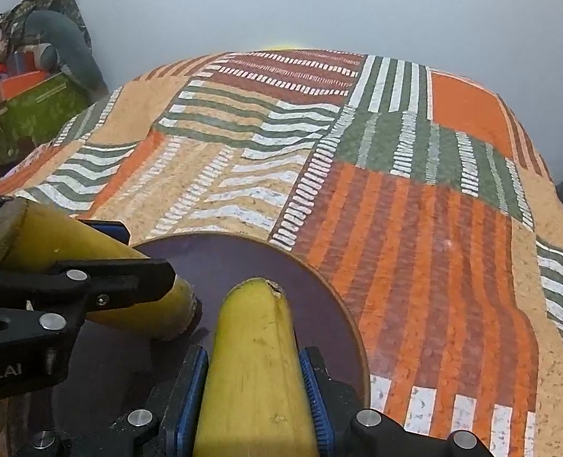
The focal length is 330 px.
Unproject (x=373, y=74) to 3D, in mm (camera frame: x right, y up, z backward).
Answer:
(134, 224, -418)

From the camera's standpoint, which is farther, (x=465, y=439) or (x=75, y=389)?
(x=75, y=389)

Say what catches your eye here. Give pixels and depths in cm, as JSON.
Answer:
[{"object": "plate", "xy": [313, 298], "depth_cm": 15.6}]

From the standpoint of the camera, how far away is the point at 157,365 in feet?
0.47

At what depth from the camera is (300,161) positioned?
0.897ft

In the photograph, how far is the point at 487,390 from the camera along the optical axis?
126mm

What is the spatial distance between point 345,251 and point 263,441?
164mm

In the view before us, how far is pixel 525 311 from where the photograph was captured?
172mm

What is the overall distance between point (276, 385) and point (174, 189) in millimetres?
233

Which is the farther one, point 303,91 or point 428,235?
point 303,91

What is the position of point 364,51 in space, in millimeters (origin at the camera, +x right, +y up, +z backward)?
(295, 623, -994)

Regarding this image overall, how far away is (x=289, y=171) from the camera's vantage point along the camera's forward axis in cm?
26.5

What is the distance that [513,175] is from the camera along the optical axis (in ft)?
0.95

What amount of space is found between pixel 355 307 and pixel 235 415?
0.11 metres

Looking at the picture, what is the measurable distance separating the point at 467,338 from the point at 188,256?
0.546 feet

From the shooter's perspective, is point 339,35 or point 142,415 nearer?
point 142,415

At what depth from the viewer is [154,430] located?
0.214 feet

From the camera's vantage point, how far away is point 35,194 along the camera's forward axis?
295 millimetres
